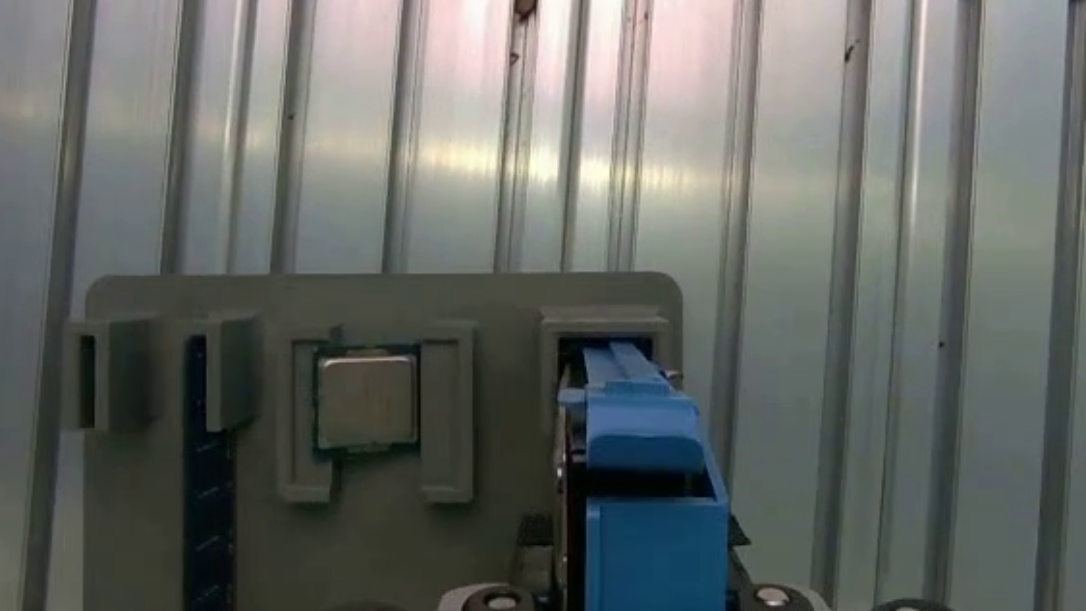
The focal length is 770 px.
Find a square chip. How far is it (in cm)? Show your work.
Position in the image: (367, 401)
Endpoints: (367, 349), (367, 451)
Size in the image = 451 − 349 = 102 px
Actual size ≈ 3.4 cm
Distance from the camera = focal length × actual size ÷ size in the image = 770 × 3.4 ÷ 102 = 25.7 cm
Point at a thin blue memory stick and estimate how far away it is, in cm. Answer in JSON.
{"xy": [201, 513], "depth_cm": 24.4}
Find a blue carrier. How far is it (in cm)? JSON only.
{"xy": [645, 534], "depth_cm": 11.3}
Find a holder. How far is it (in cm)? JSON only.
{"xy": [386, 311], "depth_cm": 25.8}
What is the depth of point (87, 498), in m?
0.255
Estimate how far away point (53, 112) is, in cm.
27.5
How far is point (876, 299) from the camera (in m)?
0.273
